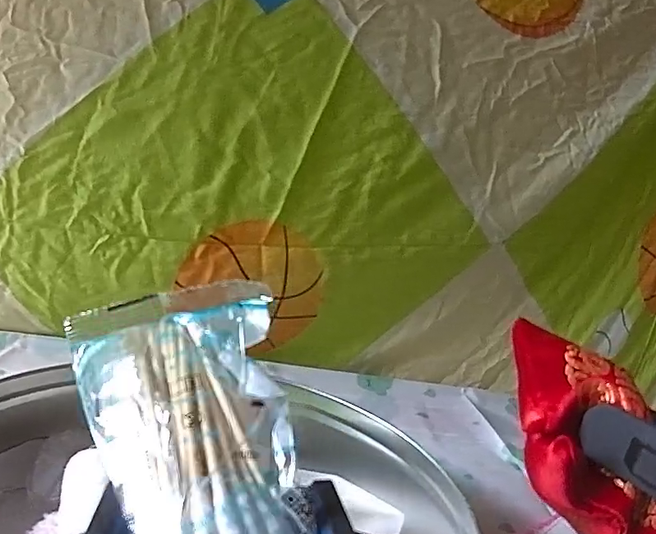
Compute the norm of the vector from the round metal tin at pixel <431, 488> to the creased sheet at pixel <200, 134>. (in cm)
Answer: 35.0 centimetres.
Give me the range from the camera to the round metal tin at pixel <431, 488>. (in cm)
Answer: 23.5 centimetres.
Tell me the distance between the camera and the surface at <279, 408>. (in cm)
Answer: 12.3 centimetres.
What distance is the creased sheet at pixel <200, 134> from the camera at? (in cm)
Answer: 43.8 centimetres.
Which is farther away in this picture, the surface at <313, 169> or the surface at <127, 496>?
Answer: The surface at <313, 169>.
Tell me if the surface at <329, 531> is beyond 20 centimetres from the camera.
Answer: No.
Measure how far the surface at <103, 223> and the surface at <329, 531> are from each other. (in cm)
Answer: 41.8 centimetres.
